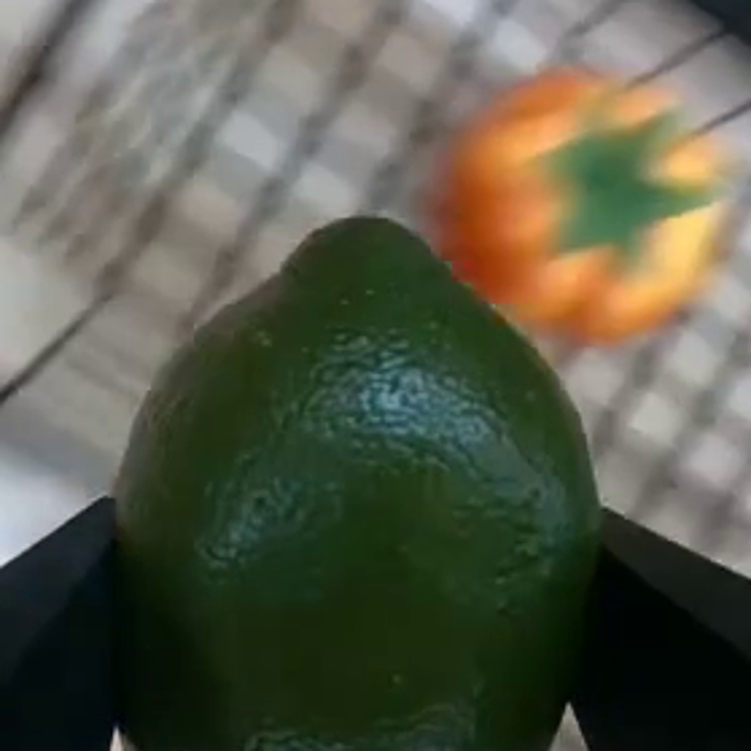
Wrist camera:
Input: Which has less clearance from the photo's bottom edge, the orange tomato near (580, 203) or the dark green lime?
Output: The dark green lime.
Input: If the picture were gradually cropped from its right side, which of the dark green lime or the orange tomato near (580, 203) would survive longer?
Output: The dark green lime.
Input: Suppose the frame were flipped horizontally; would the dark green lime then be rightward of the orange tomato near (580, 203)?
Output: Yes.
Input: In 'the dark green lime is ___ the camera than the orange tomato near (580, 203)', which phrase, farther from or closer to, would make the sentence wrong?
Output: Farther from.
